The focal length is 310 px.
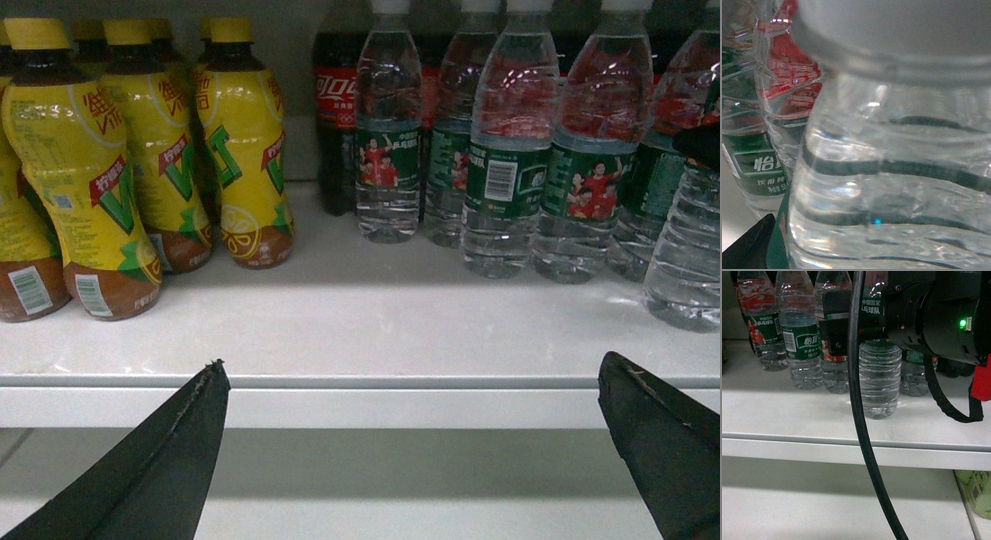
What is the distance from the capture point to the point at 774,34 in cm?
12.3

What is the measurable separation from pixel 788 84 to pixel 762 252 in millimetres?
70

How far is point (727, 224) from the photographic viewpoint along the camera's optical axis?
271mm

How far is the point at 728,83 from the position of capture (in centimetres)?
16.3

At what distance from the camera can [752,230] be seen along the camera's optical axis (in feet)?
0.290

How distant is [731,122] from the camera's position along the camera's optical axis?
6.95 inches

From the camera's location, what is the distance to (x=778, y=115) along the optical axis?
5.38 inches

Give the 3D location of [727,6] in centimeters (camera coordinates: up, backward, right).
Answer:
(6.0, -14.8, -6.0)

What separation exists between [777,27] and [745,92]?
5.4cm

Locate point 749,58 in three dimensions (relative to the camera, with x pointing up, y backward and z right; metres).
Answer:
(0.037, -0.154, -0.053)

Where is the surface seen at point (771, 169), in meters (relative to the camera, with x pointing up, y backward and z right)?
(-0.022, -0.195, -0.054)

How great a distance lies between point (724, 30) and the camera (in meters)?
0.151

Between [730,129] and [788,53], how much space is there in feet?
0.253

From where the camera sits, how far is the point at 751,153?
0.187 metres

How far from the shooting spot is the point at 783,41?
0.123 m
